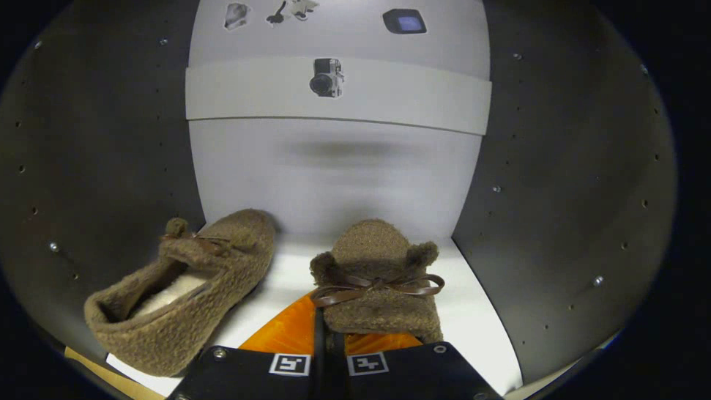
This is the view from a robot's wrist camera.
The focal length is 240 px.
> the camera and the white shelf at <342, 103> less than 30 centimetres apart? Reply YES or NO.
YES
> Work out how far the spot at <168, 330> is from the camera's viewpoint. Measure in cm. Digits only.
8.1
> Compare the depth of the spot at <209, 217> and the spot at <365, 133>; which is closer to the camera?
spot at <365, 133>
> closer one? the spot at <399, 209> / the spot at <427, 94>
spot at <427, 94>
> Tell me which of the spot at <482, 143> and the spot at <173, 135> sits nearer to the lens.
spot at <173, 135>
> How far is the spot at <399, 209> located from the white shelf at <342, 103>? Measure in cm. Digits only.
15.2
